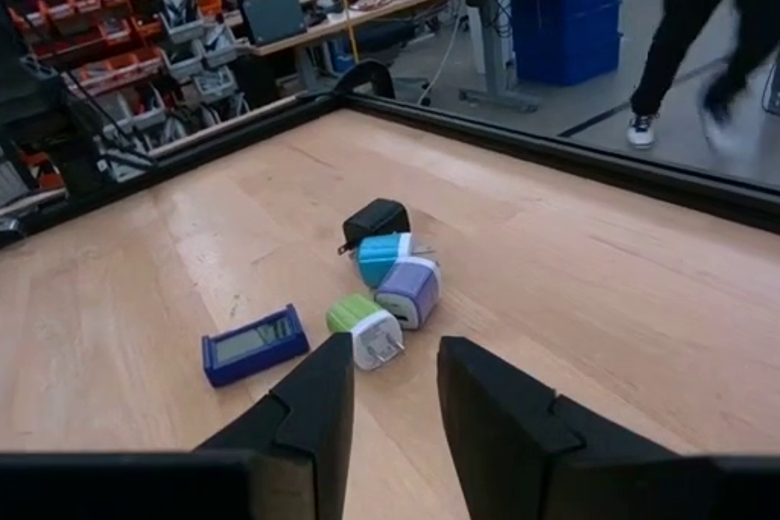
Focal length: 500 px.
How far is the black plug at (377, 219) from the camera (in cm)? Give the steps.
Physical size ≈ 4.8 cm
Opposite edges: (342, 231), (406, 210)
Size in pixels = √((406 - 342)² + (231 - 210)²) = 67 px
Depth = focal length · physical size / size in pixels = 500 · 4.8 / 67 = 35.8 cm
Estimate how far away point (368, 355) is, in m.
0.268
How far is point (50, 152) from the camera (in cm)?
59.0
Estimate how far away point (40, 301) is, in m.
0.449
